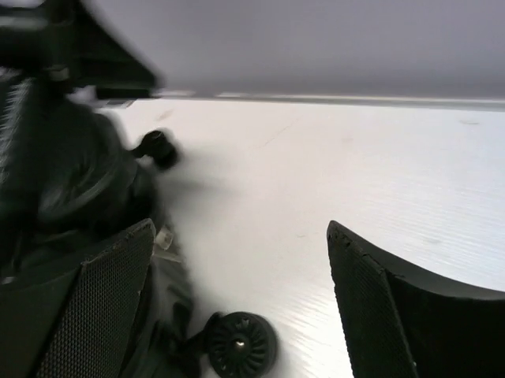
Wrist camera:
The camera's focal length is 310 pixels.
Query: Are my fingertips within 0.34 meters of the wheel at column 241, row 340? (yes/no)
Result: Yes.
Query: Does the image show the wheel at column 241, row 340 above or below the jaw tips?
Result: Below.
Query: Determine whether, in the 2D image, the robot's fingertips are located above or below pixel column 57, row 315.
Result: Above.
